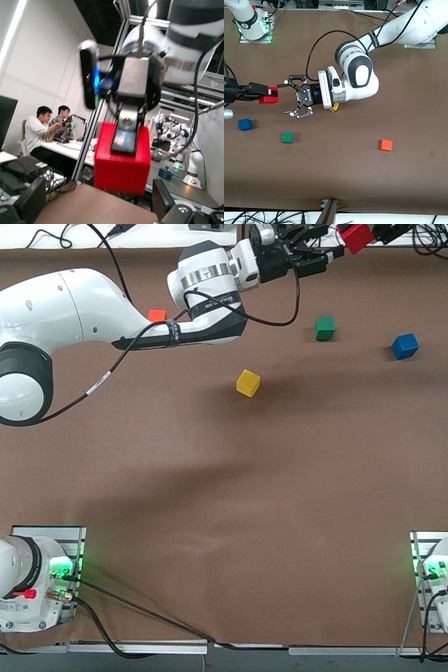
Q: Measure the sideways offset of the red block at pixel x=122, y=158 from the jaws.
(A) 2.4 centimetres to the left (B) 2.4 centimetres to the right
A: B
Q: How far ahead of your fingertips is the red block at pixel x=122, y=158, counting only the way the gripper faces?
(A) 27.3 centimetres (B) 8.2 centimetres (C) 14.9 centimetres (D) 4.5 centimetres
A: D
